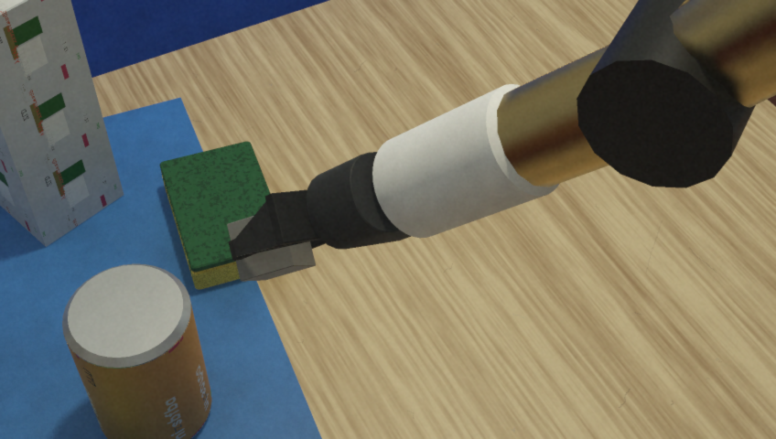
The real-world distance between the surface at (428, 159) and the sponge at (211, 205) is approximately 366 millimeters.
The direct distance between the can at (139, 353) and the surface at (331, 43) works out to 428 millimeters.
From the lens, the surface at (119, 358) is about 581 millimeters away.
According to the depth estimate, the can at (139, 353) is 583 millimeters from the camera.
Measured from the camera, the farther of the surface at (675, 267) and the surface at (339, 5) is the surface at (339, 5).
